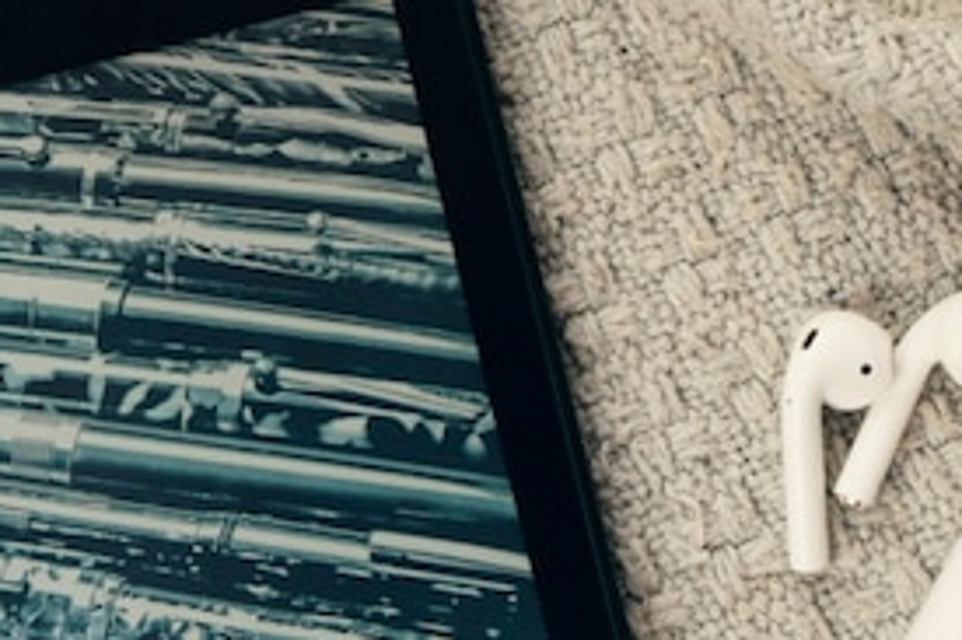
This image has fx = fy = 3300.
The wireless earbud at (813, 389) lies at roughly 0.52 meters from the camera.
The longest measurement of the wireless earbud at (813, 389) is around 0.04 meters.
